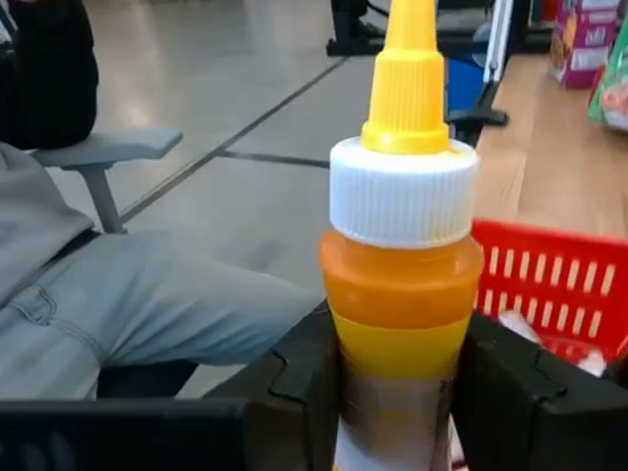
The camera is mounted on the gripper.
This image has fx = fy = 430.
Question: Relative to the camera, is the surface at (257, 236) nearer than the orange-yellow squeeze bottle near (402, 262)? (Y/N)
Answer: N.

Question: How much farther away does the surface at (360, 109) sit than the surface at (429, 95), in centimeters? Number only.
Answer: 270.2

Question: how far away is the surface at (304, 363) from the camera in this shot
In centimeters, please. Number only.
Answer: 6.9

